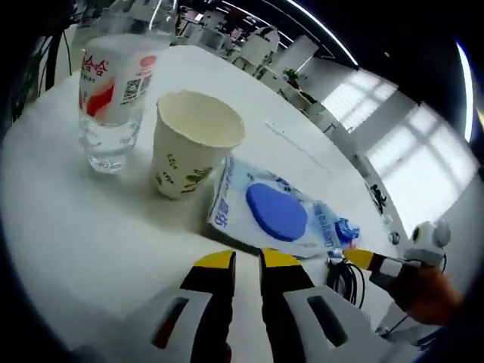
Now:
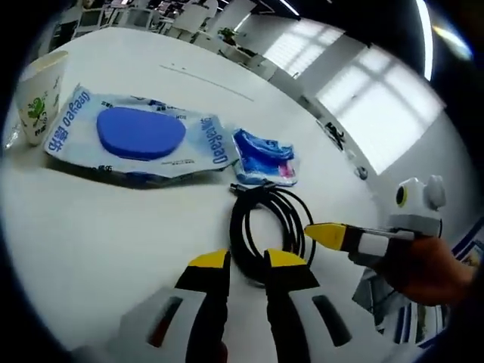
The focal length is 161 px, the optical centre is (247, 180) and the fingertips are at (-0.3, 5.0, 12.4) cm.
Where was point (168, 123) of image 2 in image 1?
[297, 208]
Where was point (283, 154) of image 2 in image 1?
[353, 235]
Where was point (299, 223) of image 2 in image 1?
[356, 287]
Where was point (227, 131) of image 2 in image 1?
[332, 221]
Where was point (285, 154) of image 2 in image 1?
[353, 234]
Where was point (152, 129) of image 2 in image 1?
[290, 214]
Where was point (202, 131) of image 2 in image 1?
[315, 216]
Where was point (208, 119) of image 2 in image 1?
[317, 204]
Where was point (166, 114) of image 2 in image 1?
[291, 196]
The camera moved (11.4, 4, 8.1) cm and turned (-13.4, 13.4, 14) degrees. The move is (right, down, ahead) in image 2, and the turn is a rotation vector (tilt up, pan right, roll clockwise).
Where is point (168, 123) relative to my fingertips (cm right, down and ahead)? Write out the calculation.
Match in image 1: (297, 208)
Lens distortion: too large to triangulate
Estimated depth ≈ 16.5 cm
Right of the camera ≈ -9.4 cm
Down from the camera ≈ -6.8 cm
From the fingertips = (right, down, depth) - fingertips = (-9.4, -6.8, 16.5) - (-0.3, 5.0, 12.4) = (-9.1, -11.8, 4.1) cm
Would closing now pinch that exact spot? no
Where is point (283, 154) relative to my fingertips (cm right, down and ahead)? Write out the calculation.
Match in image 1: (353, 235)
Lens distortion: too large to triangulate
Estimated depth ≈ 26.4 cm
Right of the camera ≈ 6.0 cm
Down from the camera ≈ -4.4 cm
From the fingertips = (right, down, depth) - fingertips = (6.0, -4.4, 26.4) - (-0.3, 5.0, 12.4) = (6.3, -9.4, 14.0) cm
Would closing now pinch that exact spot? no
